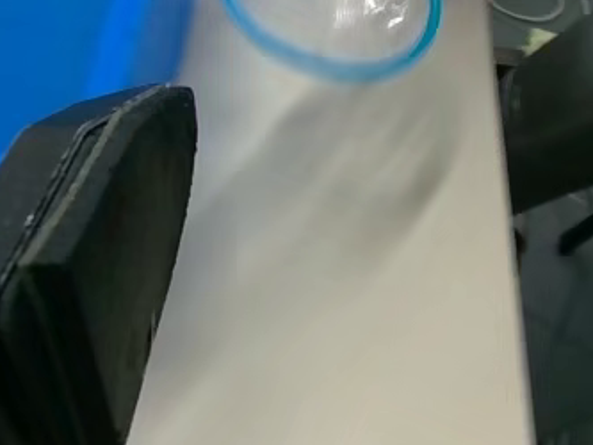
From the viewpoint of this photo, pixel (492, 287) is 26cm away.
From the viewpoint of this photo, pixel (61, 387) is 7cm away.
From the viewpoint of this photo, pixel (29, 420) is 7cm away.
From the viewpoint of this photo, pixel (139, 177) is 8cm away.
From the viewpoint of this photo, pixel (193, 16) is 30cm away.
